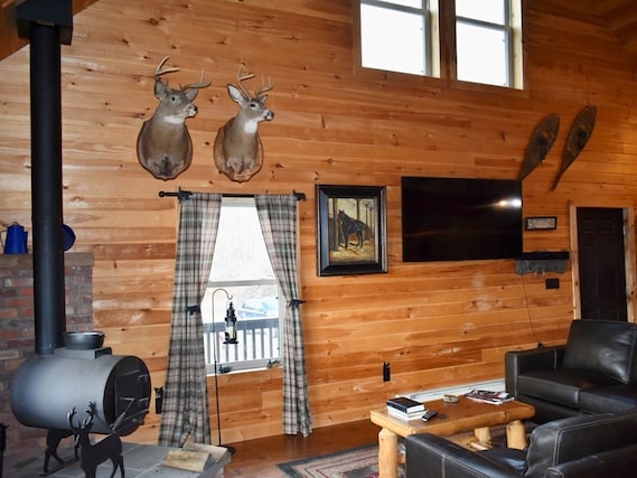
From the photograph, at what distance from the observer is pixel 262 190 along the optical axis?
178 inches

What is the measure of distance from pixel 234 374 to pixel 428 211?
2430mm

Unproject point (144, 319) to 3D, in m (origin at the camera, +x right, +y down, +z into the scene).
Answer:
(-1.38, 0.64, 4.13)

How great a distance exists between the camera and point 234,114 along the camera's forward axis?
446 cm

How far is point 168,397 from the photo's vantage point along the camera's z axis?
4.07 meters

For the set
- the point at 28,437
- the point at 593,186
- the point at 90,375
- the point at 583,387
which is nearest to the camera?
the point at 90,375

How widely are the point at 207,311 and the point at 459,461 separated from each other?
106 inches

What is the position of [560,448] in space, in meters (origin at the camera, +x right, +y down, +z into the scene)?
(0.95, 0.82, 2.06)

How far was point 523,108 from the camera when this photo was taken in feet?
19.0

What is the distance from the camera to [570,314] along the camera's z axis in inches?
236

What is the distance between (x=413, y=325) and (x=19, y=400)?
3.47 meters

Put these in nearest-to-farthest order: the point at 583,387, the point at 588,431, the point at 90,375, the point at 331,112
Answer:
1. the point at 588,431
2. the point at 90,375
3. the point at 583,387
4. the point at 331,112

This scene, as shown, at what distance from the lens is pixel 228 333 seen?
165 inches

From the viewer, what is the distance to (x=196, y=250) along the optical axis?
4239 millimetres

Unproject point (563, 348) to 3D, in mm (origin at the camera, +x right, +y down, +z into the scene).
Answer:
(2226, 996, 4751)

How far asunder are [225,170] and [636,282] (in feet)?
17.2

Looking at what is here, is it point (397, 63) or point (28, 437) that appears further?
point (397, 63)

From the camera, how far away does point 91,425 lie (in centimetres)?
253

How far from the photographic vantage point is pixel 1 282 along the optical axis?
337cm

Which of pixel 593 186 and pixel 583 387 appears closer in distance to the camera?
pixel 583 387

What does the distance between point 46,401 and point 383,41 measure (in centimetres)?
428

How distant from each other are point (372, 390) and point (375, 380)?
10cm

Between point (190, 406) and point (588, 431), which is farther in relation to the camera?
point (190, 406)
